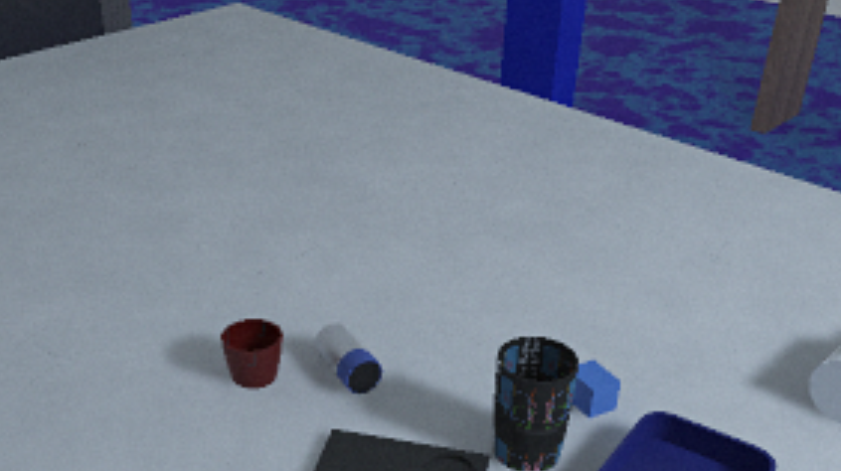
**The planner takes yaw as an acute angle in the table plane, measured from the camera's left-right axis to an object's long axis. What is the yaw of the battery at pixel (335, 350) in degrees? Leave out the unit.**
60

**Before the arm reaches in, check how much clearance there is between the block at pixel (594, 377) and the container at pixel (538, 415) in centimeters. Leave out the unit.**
4.1

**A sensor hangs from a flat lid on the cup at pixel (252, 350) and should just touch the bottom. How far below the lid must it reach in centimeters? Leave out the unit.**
3.7

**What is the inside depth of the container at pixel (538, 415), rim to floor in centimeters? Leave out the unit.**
8.2

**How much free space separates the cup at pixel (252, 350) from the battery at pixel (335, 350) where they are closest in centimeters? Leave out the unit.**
3.1

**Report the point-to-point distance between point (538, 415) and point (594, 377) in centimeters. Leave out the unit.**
10.9

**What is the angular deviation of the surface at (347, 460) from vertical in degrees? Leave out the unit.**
90

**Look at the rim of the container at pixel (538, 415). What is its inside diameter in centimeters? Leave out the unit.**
5.5

